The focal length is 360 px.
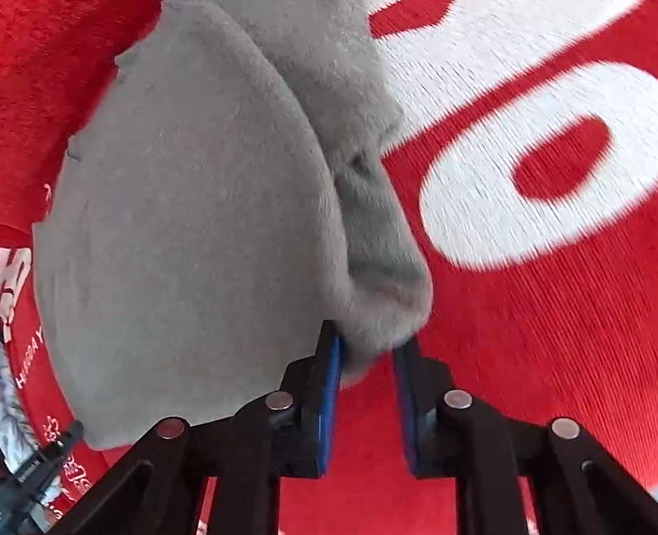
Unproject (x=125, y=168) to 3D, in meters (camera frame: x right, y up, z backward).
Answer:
(-0.151, 0.068, -0.223)

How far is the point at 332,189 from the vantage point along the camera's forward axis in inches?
5.60

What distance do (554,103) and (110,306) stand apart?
0.303 meters

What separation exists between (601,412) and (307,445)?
0.140m

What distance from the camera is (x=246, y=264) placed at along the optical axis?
170mm

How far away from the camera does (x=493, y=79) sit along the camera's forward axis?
12.9 cm

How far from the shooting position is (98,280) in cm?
24.1

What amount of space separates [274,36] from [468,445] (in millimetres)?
188

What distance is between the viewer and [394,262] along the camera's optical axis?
0.138m

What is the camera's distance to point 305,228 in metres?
0.149

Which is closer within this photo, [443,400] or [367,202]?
[443,400]

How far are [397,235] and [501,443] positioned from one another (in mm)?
91

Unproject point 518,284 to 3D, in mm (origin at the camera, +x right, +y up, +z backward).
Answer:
(78, -8, -133)

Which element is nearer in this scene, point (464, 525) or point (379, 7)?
point (464, 525)

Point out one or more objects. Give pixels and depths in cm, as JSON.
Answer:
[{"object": "grey garment", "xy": [200, 223], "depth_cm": 18.3}, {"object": "red cloth", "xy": [607, 340], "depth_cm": 11.8}]

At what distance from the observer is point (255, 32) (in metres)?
0.158

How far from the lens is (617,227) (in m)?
0.111
